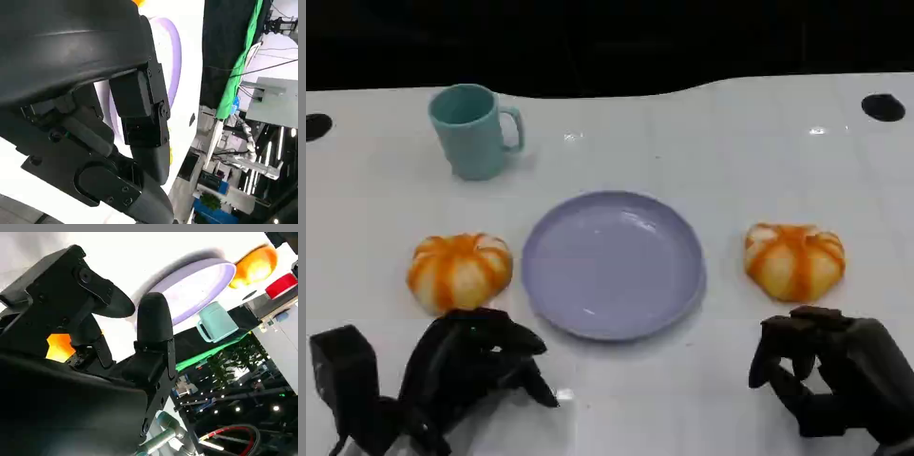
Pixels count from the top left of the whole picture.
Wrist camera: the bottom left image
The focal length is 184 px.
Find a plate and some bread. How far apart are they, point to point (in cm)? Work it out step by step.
Plate: at (195, 285), depth ≈ 32.5 cm
Bread: at (253, 266), depth ≈ 31.7 cm
Gap in the image plane ≈ 10.6 cm
Depth gap = 32.5 - 31.7 = 0.8 cm
Total distance = √(gap in the image plane² + depth gap²) = √(10.6² + 0.8²) = 10.6 cm
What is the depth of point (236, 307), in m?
1.060
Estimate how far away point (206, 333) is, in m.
0.548
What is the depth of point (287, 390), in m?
3.894
